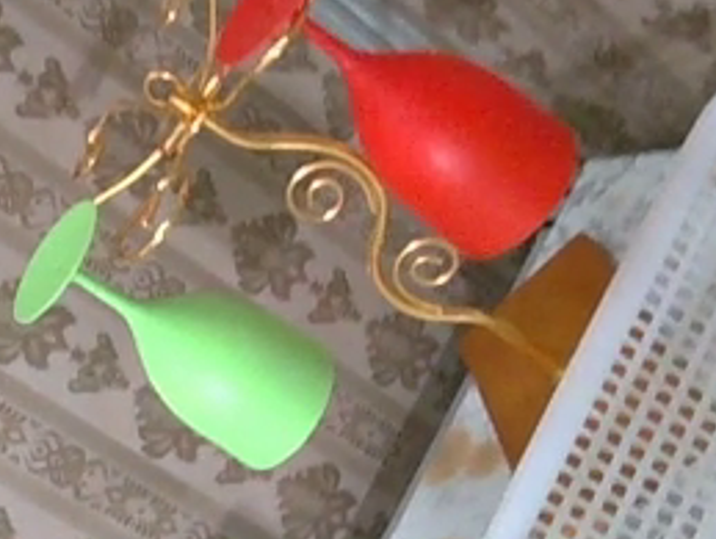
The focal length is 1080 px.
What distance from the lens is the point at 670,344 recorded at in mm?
580

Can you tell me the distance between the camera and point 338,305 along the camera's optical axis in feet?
2.786

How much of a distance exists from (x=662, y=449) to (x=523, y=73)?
34.6cm

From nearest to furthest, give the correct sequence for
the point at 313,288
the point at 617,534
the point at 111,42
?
the point at 617,534
the point at 111,42
the point at 313,288

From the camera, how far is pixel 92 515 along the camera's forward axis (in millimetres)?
744

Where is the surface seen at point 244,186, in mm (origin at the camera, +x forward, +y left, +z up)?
(806, 86, 62)

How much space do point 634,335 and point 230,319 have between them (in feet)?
0.679

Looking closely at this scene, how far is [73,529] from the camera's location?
73.7cm

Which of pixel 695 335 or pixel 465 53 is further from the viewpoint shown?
pixel 465 53

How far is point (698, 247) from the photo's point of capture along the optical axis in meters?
0.588

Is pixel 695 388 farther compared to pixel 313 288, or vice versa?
pixel 313 288

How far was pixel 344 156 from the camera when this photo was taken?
0.606m

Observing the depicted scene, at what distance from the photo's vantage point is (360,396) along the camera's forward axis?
859mm

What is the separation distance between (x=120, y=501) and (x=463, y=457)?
0.243 m

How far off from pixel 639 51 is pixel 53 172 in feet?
1.298

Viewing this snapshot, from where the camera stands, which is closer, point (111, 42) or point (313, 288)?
point (111, 42)

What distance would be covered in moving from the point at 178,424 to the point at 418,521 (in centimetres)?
18.2

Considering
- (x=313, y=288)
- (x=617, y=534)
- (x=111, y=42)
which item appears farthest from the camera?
(x=313, y=288)

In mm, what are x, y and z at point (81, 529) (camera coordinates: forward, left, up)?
(740, 195, -184)

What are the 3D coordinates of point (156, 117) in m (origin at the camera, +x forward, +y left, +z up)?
(0.769, 0.146, 0.110)

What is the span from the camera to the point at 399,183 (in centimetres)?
54.0

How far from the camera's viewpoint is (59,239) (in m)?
0.574

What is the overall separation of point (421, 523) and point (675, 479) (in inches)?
8.89
